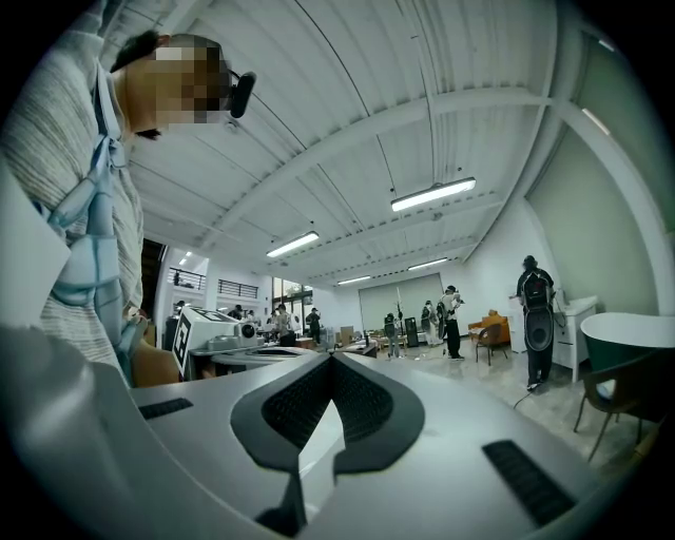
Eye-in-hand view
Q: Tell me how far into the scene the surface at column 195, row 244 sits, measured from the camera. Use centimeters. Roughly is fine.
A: 250 cm
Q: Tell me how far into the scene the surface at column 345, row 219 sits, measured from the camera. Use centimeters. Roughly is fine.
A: 276 cm
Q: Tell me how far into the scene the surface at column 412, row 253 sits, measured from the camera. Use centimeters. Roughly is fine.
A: 426 cm
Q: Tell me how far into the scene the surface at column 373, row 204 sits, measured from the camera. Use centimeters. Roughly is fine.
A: 241 cm
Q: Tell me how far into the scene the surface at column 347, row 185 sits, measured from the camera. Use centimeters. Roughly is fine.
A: 201 cm
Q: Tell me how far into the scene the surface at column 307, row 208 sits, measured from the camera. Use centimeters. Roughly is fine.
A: 238 cm
